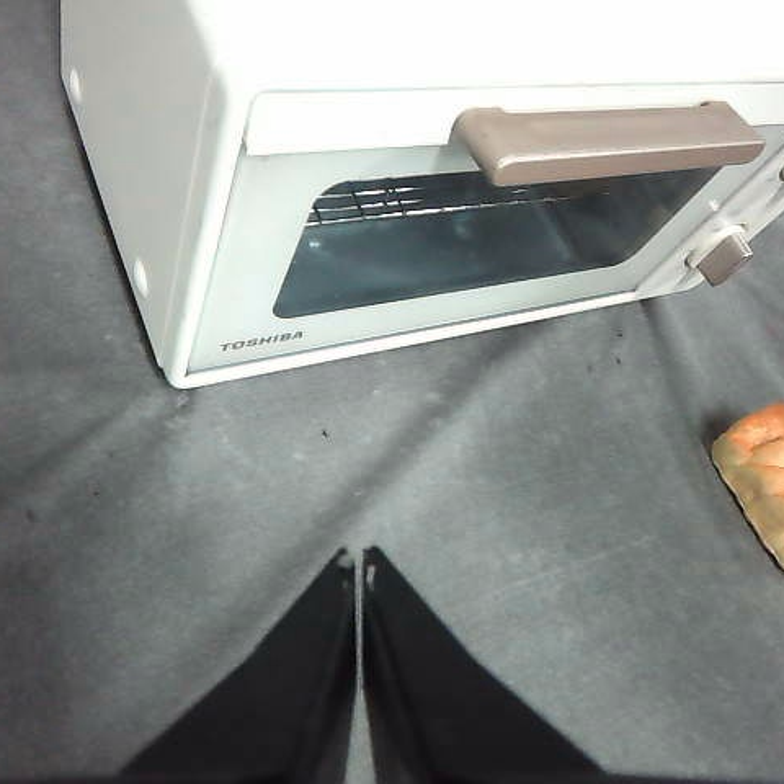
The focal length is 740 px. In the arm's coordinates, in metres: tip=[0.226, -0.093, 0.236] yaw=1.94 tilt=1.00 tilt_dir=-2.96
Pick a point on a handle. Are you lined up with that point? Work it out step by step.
Handle: pixel (523, 147)
Spot straight below the gripper: (217, 757)
Gap right in the image ≈ 0.059 m
Gap up in the image ≈ 0.149 m
Image right, in the arm's axes = (cos(yaw), sin(yaw)) = (cos(1.94), sin(1.94)) = (-0.361, 0.933)
Image up, in the arm's axes = (-sin(yaw), cos(yaw)) = (-0.933, -0.361)
Move = gap right · image right + gap up · image up = 0.059 · (-0.361, 0.933) + 0.149 · (-0.933, -0.361) = (-0.160, 0.001) m
Goal = tip + move = (0.226, -0.093) + (-0.160, 0.001) = (0.066, -0.092) m
Length of the move = √((-0.160)² + 0.001²) = 0.160 m
Lined up (within 0.02 m)? 0.160 ≥ 0.02, so no
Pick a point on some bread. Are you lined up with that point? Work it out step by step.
Bread: pixel (770, 461)
Spot straight below the gripper: (217, 757)
Gap right in the image ≈ 0.300 m
Gap up in the image ≈ 0.164 m
Image right, in the arm's axes = (cos(yaw), sin(yaw)) = (cos(1.94), sin(1.94)) = (-0.361, 0.933)
Image up, in the arm's axes = (-sin(yaw), cos(yaw)) = (-0.933, -0.361)
Move = gap right · image right + gap up · image up = 0.300 · (-0.361, 0.933) + 0.164 · (-0.933, -0.361) = (-0.261, 0.221) m
Goal = tip + move = (0.226, -0.093) + (-0.261, 0.221) = (-0.035, 0.128) m
Length of the move = √((-0.261)² + 0.221²) = 0.342 m
Lined up (within 0.02 m)? 0.342 ≥ 0.02, so no
